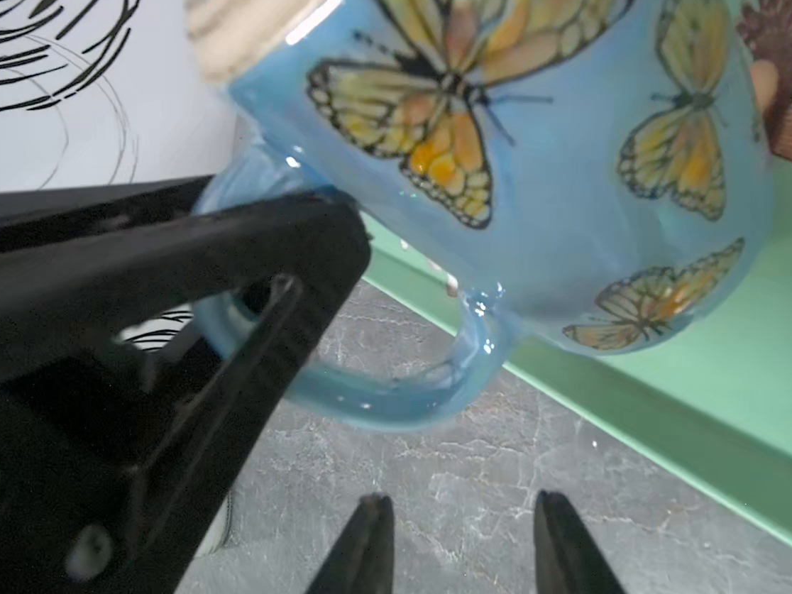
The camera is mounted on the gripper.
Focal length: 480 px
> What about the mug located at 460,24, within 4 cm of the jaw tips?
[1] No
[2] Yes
[1]
